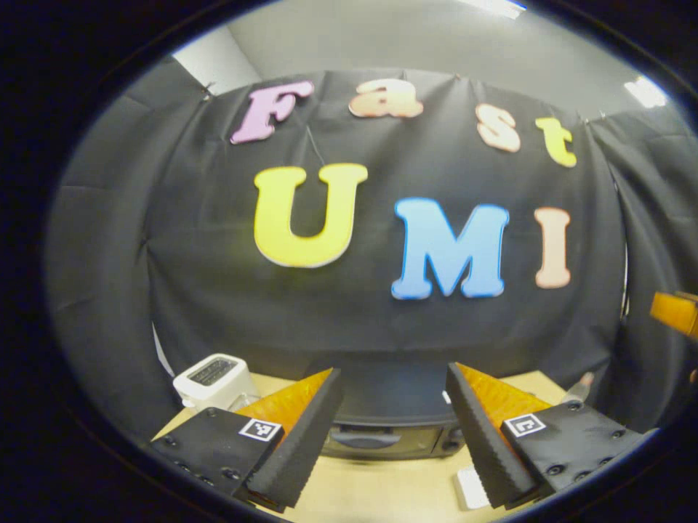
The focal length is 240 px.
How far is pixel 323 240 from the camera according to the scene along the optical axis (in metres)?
0.66

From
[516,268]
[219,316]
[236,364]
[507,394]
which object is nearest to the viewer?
[507,394]

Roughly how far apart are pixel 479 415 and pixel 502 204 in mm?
733

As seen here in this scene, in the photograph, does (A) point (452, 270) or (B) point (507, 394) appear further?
(A) point (452, 270)

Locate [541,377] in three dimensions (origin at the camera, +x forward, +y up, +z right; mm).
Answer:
(495, -464, 641)

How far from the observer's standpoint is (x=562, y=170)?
53.8cm

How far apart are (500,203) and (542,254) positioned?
0.837ft

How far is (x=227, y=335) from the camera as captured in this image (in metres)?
0.74

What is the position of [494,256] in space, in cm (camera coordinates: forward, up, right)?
(60.8, 1.9, 43.9)

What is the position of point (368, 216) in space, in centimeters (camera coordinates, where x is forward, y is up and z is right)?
(65.1, 14.8, 5.5)

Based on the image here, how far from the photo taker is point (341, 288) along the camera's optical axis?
2.205 ft

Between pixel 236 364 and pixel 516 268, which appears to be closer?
pixel 236 364

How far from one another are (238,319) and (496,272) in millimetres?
873

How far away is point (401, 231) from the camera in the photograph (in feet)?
2.11

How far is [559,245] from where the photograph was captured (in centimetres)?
56.3

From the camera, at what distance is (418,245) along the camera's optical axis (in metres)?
0.64

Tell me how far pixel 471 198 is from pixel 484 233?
0.13 meters

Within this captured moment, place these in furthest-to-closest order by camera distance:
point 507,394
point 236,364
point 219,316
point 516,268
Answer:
1. point 219,316
2. point 516,268
3. point 236,364
4. point 507,394

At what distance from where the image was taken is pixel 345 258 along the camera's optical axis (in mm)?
665

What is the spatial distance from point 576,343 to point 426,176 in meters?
1.00

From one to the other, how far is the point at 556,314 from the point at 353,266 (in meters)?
0.77

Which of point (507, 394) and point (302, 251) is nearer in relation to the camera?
point (507, 394)

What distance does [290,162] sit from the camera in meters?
0.67
